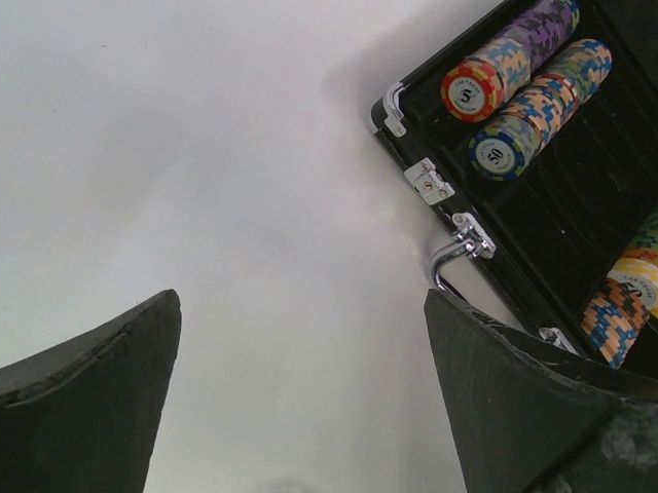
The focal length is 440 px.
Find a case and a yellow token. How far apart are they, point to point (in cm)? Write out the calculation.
Case: at (546, 226), depth ≈ 32.6 cm
Yellow token: at (633, 272), depth ≈ 31.0 cm
Offset in the image plane ≈ 6.4 cm
Depth offset = 32.6 - 31.0 = 1.6 cm
Straight-line distance = sqrt(offset in the image plane^2 + depth offset^2) = sqrt(6.4^2 + 1.6^2) = 6.6 cm
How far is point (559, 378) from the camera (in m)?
0.075
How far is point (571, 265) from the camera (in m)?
0.330
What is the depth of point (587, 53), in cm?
32.3
